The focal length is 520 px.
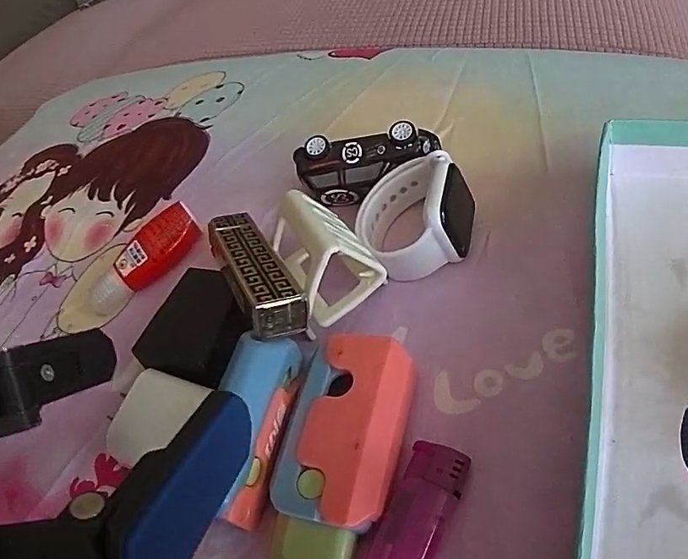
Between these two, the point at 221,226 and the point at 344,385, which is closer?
the point at 344,385

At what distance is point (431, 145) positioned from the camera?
0.802 feet

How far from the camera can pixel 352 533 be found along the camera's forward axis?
0.152 meters

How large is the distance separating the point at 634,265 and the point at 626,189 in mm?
46

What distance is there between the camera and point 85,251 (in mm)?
316

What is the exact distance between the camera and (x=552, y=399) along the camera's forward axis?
0.550 ft

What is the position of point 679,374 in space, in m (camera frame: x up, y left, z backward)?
(-0.035, -0.114, -0.151)

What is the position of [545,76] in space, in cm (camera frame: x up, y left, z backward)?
(13.0, -12.5, -29.6)

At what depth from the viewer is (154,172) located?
0.343 meters

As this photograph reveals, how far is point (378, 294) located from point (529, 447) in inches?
3.67

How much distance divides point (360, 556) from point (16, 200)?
410 millimetres

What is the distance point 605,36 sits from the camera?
13.86 inches

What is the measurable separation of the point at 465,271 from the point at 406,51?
240 mm

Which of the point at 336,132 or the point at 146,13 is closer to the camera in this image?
the point at 336,132

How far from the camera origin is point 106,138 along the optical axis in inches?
16.12

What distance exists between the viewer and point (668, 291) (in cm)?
17.3

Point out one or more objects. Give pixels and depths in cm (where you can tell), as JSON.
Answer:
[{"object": "teal-rimmed tray", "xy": [605, 288]}, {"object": "toy car", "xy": [363, 162], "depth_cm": 24.7}]

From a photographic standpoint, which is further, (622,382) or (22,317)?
(22,317)
